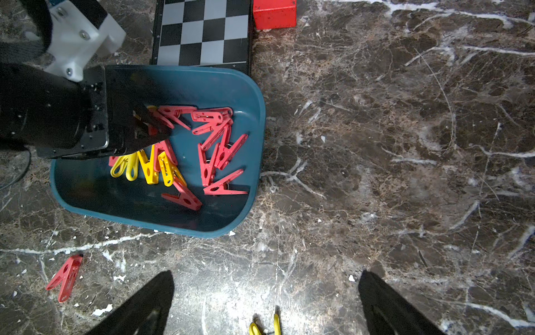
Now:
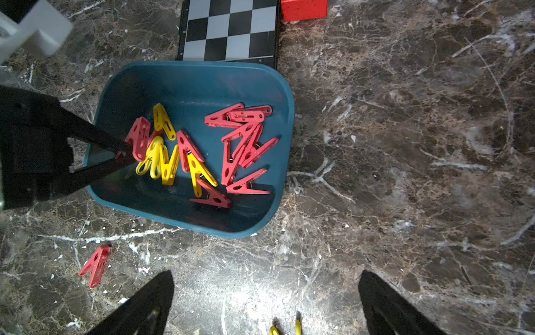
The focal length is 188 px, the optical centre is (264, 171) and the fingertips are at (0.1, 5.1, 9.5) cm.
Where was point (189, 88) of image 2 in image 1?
[164, 91]
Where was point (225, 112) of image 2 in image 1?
[201, 115]
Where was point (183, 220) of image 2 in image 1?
[160, 223]
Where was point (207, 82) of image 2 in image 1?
[181, 85]
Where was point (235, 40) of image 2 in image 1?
[209, 46]
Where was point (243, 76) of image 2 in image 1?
[217, 80]
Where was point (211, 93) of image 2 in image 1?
[187, 97]
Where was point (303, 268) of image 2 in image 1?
[280, 263]
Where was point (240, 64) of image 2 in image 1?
[213, 69]
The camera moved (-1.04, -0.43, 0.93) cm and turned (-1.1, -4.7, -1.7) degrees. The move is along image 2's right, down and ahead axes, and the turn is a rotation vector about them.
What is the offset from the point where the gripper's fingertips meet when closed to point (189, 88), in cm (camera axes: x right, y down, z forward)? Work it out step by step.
Match in image 1: (164, 91)
Lens distortion: small
Corrected for the turn = (164, 91) rotated by (1.1, 4.7, 1.7) degrees = (185, 87)
Disparity in x = 185 - 189 = -4 px, too small to triangulate
Estimated depth ≈ 25.8 cm
Right of the camera ≈ -10.3 cm
Down from the camera ≈ -10.7 cm
Offset = (right, down, depth) - fingertips = (-10.3, -10.7, 25.8) - (0.1, 5.1, 9.5) = (-10.4, -15.8, 16.3) cm
Is that point where the fingertips would close? no
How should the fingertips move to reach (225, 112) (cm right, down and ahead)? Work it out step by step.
Match in image 1: (201, 115)
Lens distortion: small
Corrected for the turn = (201, 115) rotated by (1.1, 4.7, 1.7) degrees = (219, 111)
Disparity in x = 219 - 225 = -6 px, too small to triangulate
Estimated depth ≈ 25.3 cm
Right of the camera ≈ -5.2 cm
Down from the camera ≈ -7.5 cm
Offset = (right, down, depth) - fingertips = (-5.2, -7.5, 25.3) - (0.1, 5.1, 9.5) = (-5.3, -12.6, 15.8) cm
Is that point where the fingertips would close? no
